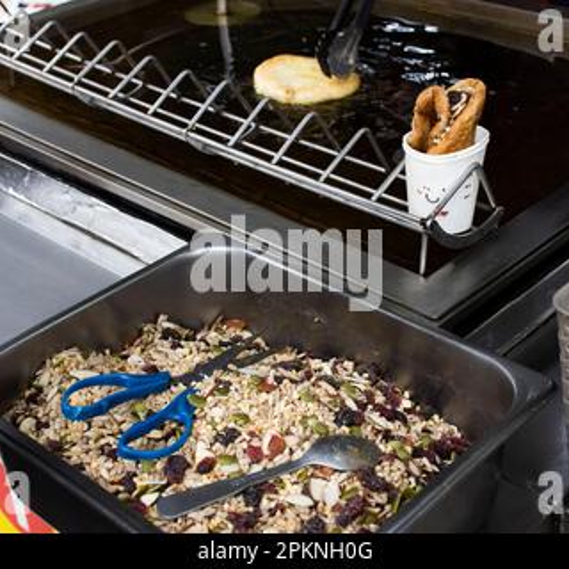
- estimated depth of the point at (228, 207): 42.0 inches
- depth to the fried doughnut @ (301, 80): 52.9 inches
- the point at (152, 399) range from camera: 35.5 inches
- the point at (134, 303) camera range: 37.7 inches
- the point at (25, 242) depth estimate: 43.8 inches
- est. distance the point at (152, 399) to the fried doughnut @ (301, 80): 21.3 inches
